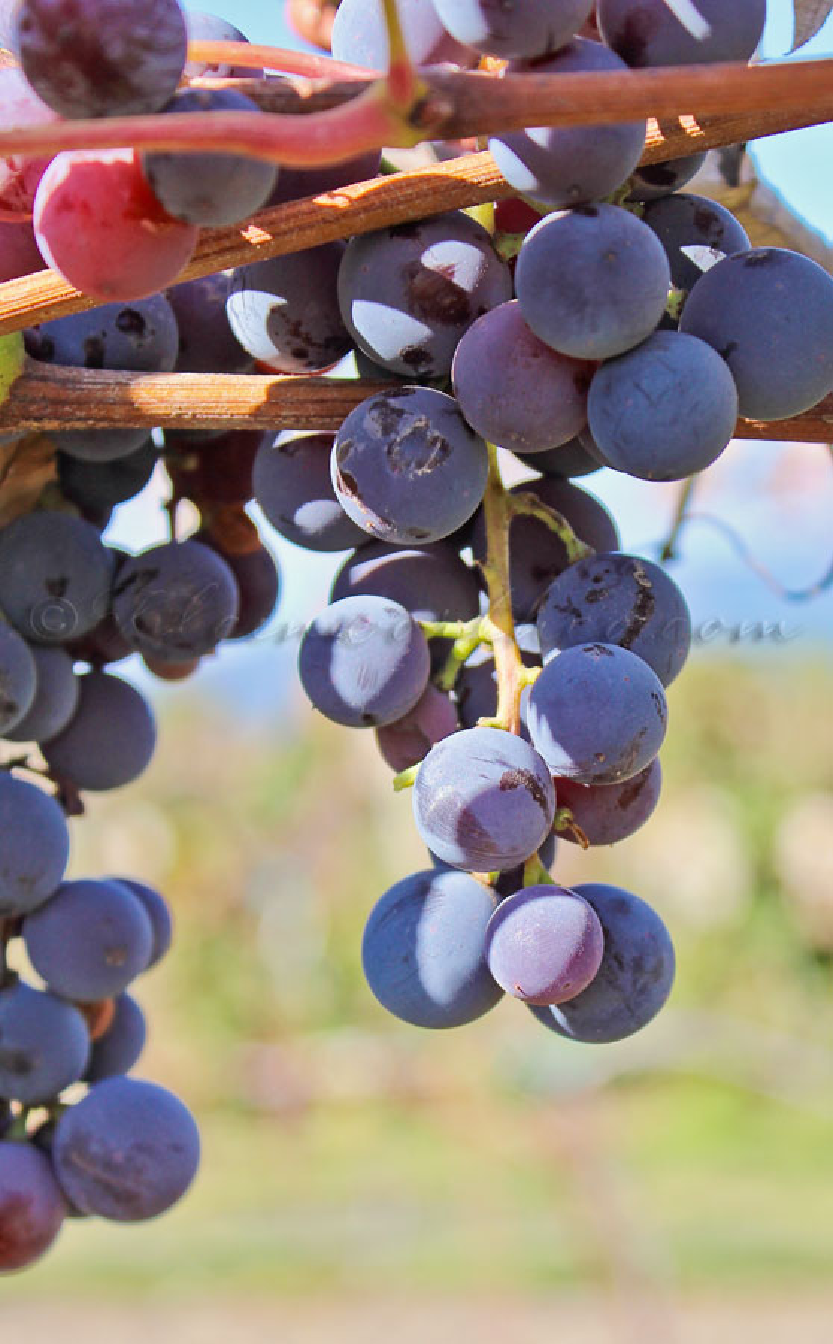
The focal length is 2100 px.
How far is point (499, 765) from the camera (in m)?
0.182
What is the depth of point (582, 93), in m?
0.145
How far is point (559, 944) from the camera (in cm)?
18.2
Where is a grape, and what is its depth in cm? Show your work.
Location: (420, 290)
Endpoints: (356, 342), (488, 235)
Size in the image = sqrt((488 - 356)^2 + (342 - 235)^2) = 170 px
True size ≈ 1.5 cm
Distance = focal length * true size / size in the image = 2100 * 1.5 / 170 = 18.5 cm
